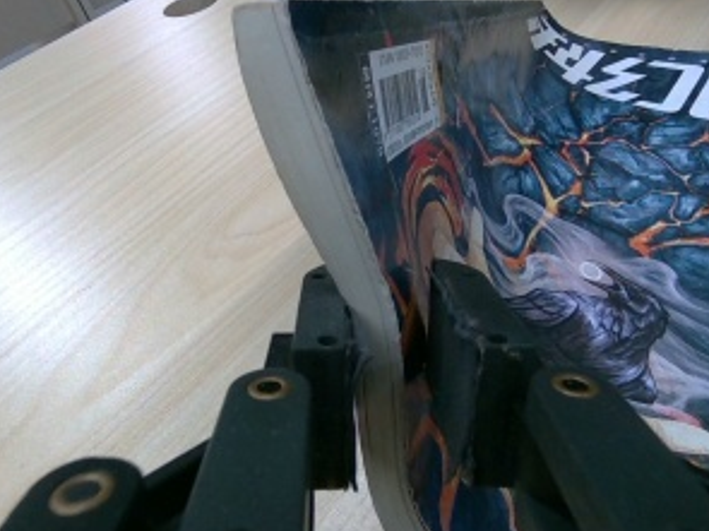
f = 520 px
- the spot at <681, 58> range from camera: 244 mm
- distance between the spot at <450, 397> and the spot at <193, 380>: 127 mm
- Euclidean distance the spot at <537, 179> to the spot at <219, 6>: 345 mm
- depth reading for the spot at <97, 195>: 276 mm
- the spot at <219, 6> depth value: 430 mm
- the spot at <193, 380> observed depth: 186 mm
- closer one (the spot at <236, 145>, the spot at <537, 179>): the spot at <537, 179>
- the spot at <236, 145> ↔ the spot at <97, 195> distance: 79 mm
